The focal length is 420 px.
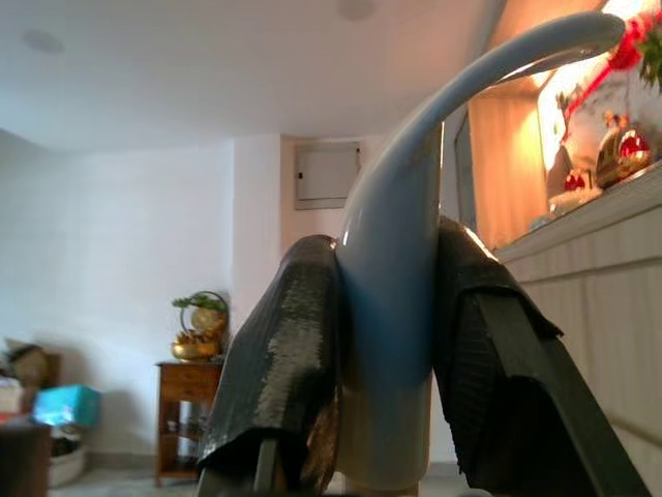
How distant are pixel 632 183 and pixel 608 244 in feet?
0.427

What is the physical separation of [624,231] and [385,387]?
3.079 feet

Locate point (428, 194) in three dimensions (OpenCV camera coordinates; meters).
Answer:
(0.020, -0.010, 0.083)

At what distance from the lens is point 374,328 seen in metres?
0.078

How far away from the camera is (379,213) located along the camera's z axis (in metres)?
0.075

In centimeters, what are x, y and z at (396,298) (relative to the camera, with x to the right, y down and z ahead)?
(1.2, 1.0, 7.6)

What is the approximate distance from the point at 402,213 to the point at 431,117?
2.1cm

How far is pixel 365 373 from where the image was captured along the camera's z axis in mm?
82

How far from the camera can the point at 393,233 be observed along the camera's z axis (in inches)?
2.95

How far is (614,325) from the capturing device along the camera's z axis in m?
0.843

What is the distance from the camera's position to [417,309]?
77mm

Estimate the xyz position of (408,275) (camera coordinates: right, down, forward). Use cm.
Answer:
(1.4, 0.6, 7.5)

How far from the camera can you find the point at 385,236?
0.075 meters

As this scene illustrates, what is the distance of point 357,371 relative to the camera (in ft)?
0.271

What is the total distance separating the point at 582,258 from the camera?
93.7 centimetres

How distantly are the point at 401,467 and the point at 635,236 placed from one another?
912 mm
